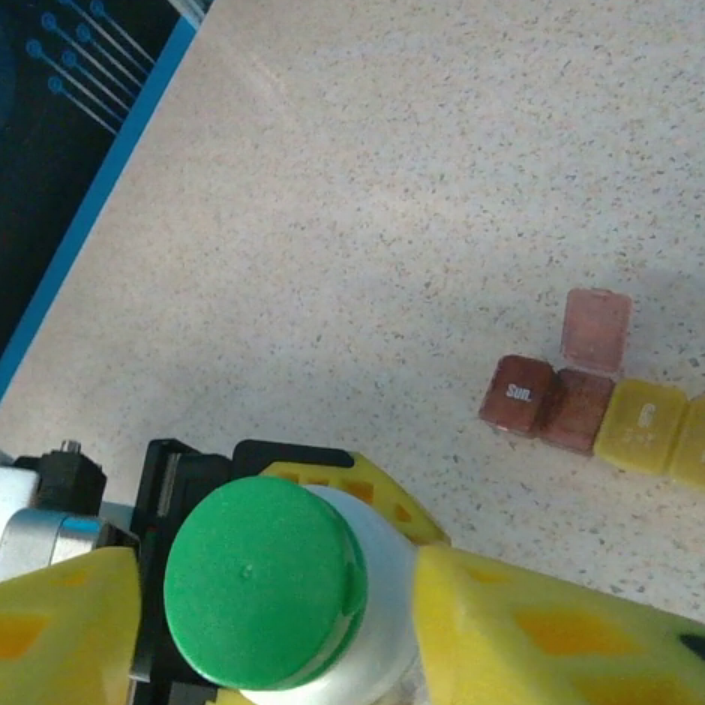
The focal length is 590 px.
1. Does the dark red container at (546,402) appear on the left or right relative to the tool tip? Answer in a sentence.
With the gripper as reference, the dark red container at (546,402) sits to the right.
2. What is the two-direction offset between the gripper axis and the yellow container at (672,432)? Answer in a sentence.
To center the yellow container at (672,432) on the tool axis, the gripper moves 17.4 cm to the right and 6.8 cm down.
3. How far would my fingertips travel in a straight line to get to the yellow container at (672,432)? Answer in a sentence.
From the end effector fingertips to the yellow container at (672,432) it is 23.7 cm.
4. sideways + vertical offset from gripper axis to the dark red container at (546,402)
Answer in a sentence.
In the end effector's frame, pointing the fingers straight at the dark red container at (546,402) calls for a shift of 13.8 cm to the right and 7.7 cm down.
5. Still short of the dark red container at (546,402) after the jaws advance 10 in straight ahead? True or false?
false
